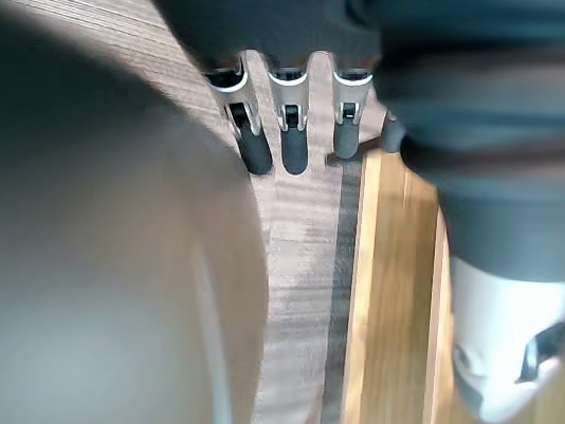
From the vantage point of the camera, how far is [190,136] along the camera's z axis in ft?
0.319

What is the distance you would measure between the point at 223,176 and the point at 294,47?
5.1 centimetres

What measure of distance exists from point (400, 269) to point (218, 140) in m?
0.442

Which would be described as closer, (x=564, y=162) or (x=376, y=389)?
(x=564, y=162)

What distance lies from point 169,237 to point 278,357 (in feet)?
1.725

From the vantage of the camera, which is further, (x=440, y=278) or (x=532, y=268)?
(x=440, y=278)

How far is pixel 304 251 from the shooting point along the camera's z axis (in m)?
0.553

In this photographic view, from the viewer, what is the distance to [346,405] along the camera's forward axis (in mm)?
496

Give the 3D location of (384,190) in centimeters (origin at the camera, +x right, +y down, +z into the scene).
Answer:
(16.2, -3.4, 49.1)

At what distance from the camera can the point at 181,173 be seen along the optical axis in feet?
0.266

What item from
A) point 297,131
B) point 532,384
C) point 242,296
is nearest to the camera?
point 532,384

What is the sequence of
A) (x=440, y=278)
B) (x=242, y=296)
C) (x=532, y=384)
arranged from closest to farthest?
(x=532, y=384) → (x=242, y=296) → (x=440, y=278)

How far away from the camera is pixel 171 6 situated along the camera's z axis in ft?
0.235

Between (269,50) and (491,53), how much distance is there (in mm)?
53

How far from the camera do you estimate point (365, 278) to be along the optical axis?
494 millimetres

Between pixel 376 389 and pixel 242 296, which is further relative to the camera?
pixel 376 389

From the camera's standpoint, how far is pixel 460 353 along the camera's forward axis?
0.069 meters

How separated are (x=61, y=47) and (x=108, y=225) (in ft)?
0.141

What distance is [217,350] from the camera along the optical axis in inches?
2.97

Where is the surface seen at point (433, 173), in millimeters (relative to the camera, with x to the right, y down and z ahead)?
(27, -7, 54)

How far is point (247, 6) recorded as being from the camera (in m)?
0.066

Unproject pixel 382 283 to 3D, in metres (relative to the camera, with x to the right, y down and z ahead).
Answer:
(0.160, 0.114, 0.494)

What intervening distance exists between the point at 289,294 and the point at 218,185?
46.8cm
